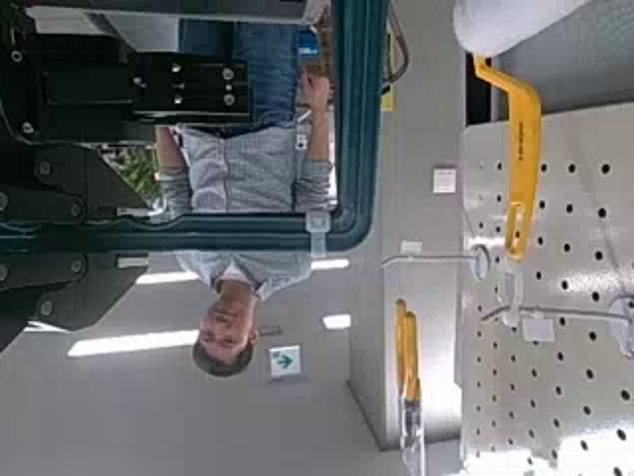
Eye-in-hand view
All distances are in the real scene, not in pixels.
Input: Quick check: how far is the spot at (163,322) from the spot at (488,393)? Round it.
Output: 322 cm.
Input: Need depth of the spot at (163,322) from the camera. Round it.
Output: 332 cm.
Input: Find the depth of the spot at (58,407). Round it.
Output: 288 cm.
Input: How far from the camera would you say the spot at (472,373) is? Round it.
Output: 47 cm.
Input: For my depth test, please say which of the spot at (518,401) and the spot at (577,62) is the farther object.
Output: The spot at (518,401).
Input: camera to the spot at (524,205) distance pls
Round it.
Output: 23 cm.
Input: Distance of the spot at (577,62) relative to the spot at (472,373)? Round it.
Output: 32 cm.
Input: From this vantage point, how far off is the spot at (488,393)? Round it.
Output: 44 cm.
